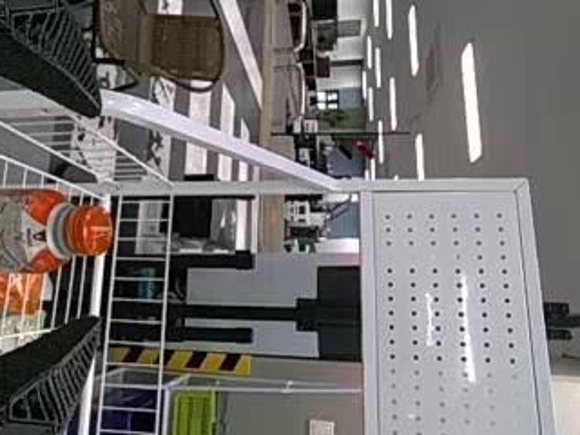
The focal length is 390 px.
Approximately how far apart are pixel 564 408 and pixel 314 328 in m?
1.376

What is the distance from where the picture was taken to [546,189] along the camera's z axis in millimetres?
2866

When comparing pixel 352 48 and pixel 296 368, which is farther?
pixel 352 48

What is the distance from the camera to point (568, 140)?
271.3 centimetres

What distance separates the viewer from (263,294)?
2.118 metres

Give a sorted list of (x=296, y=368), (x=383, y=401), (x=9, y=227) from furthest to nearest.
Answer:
(x=296, y=368) > (x=383, y=401) > (x=9, y=227)

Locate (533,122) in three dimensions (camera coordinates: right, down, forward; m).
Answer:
(1.830, -0.720, 3.099)

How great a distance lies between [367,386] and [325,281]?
102.0 centimetres

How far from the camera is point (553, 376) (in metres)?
1.921

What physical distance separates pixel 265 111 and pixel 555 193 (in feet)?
15.893

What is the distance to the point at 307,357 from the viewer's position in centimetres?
205.2

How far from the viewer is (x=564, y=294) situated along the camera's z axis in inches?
101.41

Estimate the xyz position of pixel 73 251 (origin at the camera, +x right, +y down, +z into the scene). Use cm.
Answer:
(-16.0, 2.5, 27.7)

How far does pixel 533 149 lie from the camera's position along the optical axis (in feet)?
10.064

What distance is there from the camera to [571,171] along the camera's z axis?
8.723 feet

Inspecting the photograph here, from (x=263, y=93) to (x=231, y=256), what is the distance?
5702 mm

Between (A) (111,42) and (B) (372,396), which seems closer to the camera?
(B) (372,396)

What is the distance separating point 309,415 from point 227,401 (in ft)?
1.402

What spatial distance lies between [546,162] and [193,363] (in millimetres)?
2726

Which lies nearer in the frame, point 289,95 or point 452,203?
point 452,203

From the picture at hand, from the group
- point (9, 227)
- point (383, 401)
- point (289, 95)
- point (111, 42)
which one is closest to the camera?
point (9, 227)

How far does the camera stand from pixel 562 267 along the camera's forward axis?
262.3 centimetres

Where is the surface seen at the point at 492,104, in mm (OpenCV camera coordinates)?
(1838, -1039, 3731)
